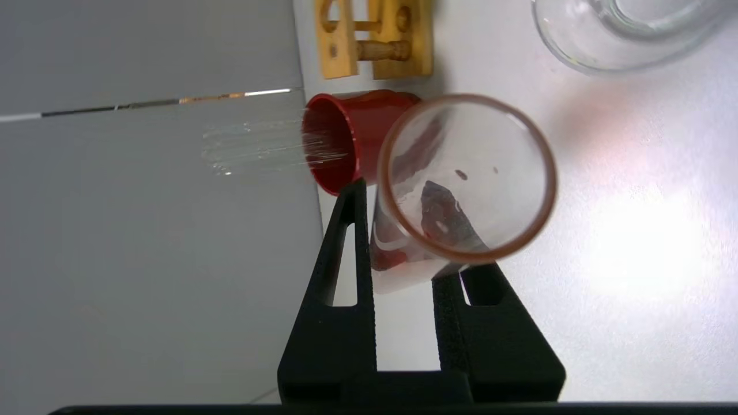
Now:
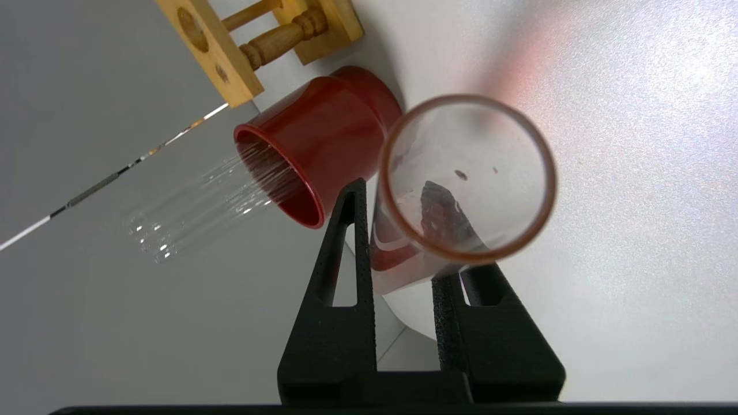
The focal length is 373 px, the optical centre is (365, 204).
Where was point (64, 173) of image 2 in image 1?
[137, 80]
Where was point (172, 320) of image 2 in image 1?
[154, 244]
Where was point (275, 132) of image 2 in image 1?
[348, 107]
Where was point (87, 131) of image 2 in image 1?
[172, 56]
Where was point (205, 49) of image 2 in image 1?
[329, 31]
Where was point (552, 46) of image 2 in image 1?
[560, 123]
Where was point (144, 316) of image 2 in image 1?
[134, 228]
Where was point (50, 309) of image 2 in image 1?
[64, 183]
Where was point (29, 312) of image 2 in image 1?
[46, 177]
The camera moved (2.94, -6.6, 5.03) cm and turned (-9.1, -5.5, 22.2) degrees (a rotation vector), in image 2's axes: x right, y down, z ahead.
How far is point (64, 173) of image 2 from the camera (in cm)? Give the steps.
Match in image 1: (137, 80)
Lens distortion: small
With the camera's turn undone = (137, 80) rotated by (9.1, 5.5, -22.2) degrees = (134, 112)
Parallax in x = 134 - 64 = 70 px
Pixels from centre = 134 - 365 = -231 px
Depth = (focal length * move right - pixels from centre * move ahead) / parallax = (373 * 2.94 - (-231) * 5.03) / 70 = (1096.62 - (-1161.93)) / 70 = 2258.55 / 70 = 32.3 cm
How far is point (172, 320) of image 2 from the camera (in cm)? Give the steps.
Match in image 1: (154, 244)
Lens distortion: small
With the camera's turn undone = (154, 244) rotated by (9.1, 5.5, -22.2) degrees = (219, 251)
Parallax in y = 251 - 320 = -69 px
Pixels from centre = 251 - 204 = 47 px
Depth = (focal length * move down - pixels from centre * move ahead) / parallax = (373 * (-6.6) - 47 * 5.03) / (-69) = (-2461.8 - 236.41) / (-69) = -2698.21 / (-69) = 39.1 cm
